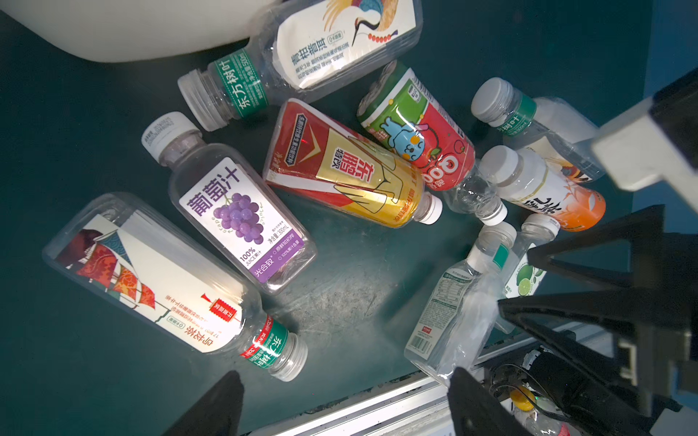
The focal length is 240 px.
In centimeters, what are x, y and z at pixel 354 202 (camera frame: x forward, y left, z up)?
(22.2, -0.9, 2.3)

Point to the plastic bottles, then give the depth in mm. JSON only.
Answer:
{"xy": [340, 169], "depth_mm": 206}

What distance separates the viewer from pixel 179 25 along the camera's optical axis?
0.165 meters

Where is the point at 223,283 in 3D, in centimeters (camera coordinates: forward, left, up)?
(19.8, 9.8, -4.1)

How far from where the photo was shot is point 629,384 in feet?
0.411

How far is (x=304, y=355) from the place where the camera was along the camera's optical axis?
0.244 m

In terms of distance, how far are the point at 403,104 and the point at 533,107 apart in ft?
0.585

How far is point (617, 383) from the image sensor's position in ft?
0.429

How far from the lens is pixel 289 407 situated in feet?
0.942

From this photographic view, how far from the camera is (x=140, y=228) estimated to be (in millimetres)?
168

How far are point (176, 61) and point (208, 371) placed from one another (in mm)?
277

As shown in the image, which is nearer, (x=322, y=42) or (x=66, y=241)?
(x=66, y=241)

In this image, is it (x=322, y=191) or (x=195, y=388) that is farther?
(x=195, y=388)

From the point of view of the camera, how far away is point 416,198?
23.4cm

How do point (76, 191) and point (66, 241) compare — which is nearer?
point (66, 241)

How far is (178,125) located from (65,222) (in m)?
0.124

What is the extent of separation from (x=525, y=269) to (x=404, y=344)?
192 millimetres

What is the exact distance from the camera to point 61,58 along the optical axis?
18.7 cm
